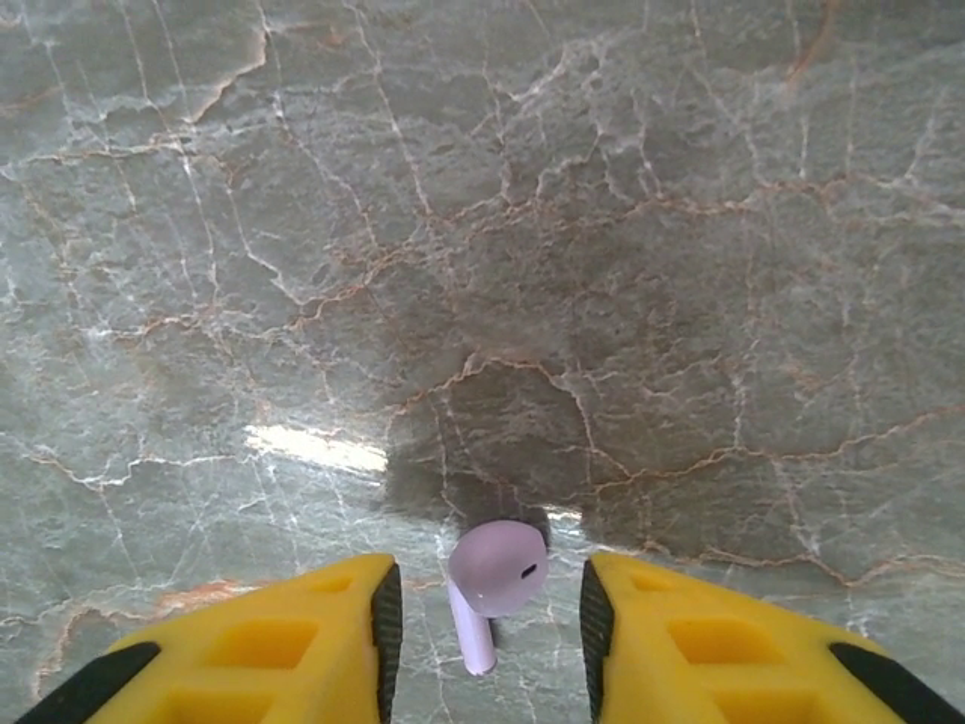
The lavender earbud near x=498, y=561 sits 4 mm from the gripper's fingertips.
